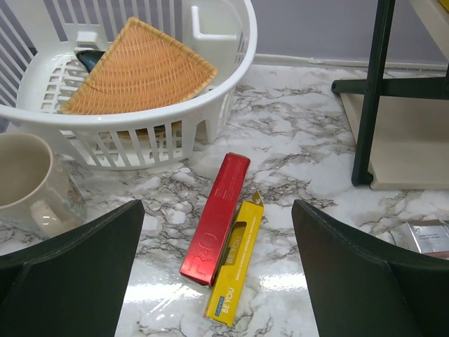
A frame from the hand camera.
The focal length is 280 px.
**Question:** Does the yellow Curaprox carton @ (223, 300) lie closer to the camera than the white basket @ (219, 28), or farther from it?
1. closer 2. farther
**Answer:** 1

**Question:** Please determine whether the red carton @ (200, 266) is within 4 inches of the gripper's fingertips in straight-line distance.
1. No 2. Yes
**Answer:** 1

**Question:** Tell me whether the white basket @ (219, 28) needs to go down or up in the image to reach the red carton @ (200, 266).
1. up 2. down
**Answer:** 2

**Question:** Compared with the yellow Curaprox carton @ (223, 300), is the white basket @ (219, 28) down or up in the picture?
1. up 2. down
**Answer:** 1

